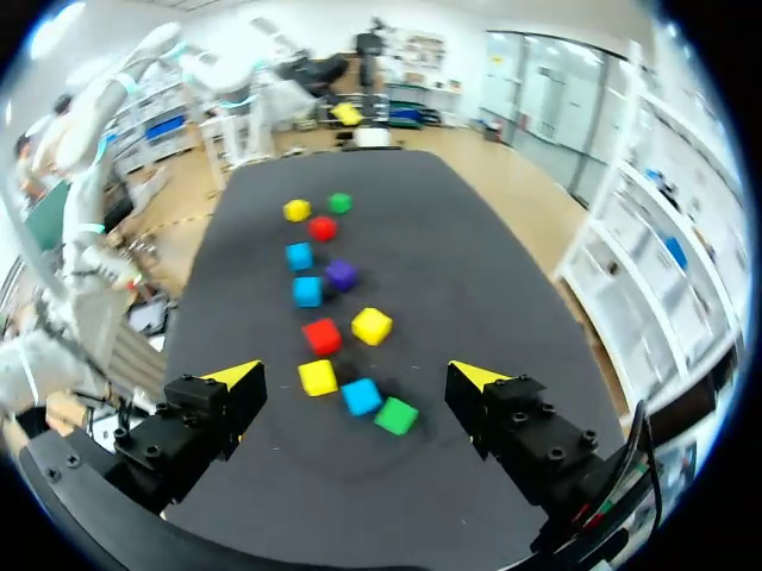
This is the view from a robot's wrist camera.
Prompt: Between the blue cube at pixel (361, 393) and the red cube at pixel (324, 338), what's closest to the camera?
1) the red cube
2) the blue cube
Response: 2

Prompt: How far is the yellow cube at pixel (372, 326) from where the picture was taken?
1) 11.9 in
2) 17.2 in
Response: 1

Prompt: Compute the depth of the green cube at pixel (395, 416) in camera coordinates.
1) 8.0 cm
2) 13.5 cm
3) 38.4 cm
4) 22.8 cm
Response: 4

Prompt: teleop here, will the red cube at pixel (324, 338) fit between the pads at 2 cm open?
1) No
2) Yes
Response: 1

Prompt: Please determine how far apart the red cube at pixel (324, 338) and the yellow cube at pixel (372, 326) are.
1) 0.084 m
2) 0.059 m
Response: 2

